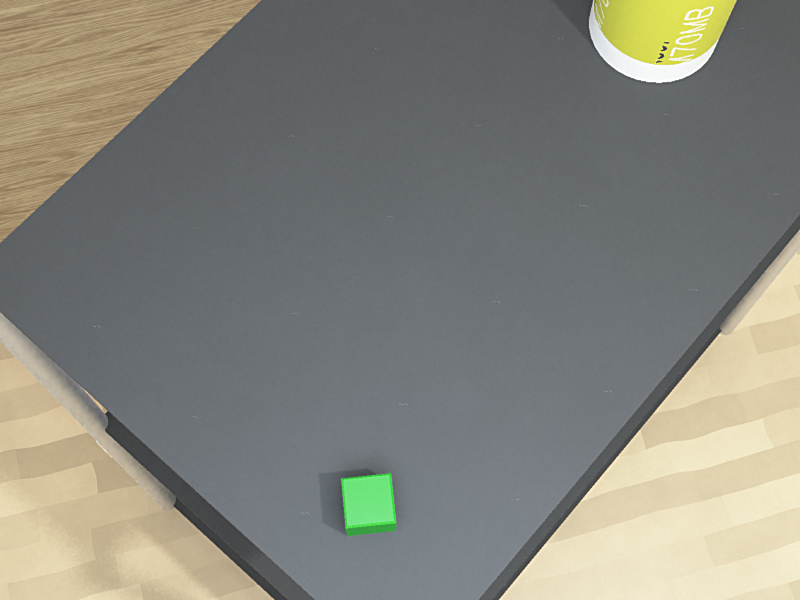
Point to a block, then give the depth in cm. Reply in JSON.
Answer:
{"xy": [368, 504], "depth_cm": 47.7}

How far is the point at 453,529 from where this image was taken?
49.4 centimetres

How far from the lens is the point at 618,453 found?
1.017 metres

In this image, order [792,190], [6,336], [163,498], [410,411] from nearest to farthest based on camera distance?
[410,411], [792,190], [6,336], [163,498]

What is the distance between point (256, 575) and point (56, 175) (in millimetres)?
1130

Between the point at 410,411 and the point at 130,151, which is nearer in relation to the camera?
the point at 410,411

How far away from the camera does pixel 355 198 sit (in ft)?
1.787

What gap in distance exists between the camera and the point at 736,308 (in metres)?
1.006

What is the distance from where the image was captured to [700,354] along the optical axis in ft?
3.437

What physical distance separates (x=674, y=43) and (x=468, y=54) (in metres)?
0.096

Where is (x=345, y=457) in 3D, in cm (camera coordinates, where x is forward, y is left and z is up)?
(50.4, 2.3, -6.5)

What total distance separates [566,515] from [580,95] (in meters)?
0.516

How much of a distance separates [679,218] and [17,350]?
0.326 meters

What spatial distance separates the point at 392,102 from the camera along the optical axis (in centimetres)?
56.2

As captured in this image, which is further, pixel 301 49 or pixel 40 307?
pixel 301 49

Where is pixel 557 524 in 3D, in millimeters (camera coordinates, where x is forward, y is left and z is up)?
(997, -129, -184)

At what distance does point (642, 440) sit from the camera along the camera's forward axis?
1028 mm

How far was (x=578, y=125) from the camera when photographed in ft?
1.830
